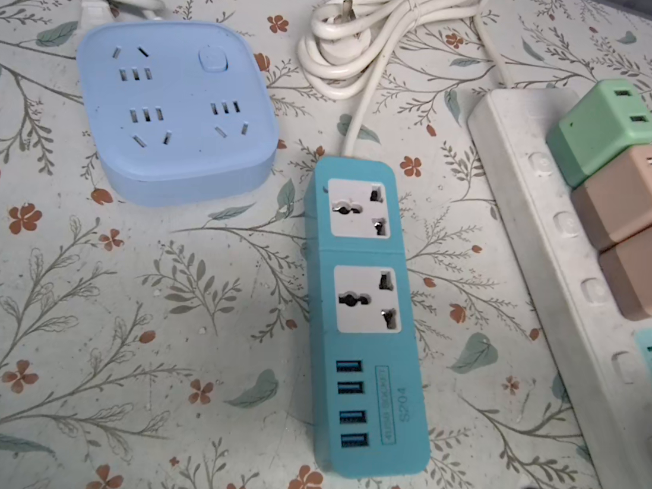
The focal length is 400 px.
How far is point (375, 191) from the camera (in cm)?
23.3
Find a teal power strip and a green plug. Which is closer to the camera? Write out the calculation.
Teal power strip: pixel (372, 431), depth ≈ 18.4 cm
Green plug: pixel (609, 122), depth ≈ 22.6 cm
Comparison: 18.4 < 22.6
Answer: teal power strip
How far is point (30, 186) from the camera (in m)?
0.22
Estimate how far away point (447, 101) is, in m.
0.31
